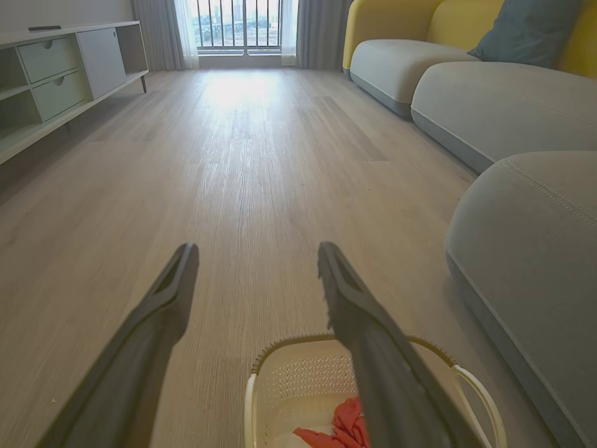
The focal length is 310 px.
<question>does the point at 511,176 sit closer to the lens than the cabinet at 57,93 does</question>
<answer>Yes</answer>
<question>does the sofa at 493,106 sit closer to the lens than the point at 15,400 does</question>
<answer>No</answer>
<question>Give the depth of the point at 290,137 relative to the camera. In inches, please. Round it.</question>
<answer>61 in</answer>
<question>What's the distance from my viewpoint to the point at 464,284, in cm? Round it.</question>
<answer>67 cm</answer>
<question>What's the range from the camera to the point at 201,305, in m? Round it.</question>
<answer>0.69 m</answer>
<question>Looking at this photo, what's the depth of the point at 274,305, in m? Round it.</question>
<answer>0.70 m</answer>
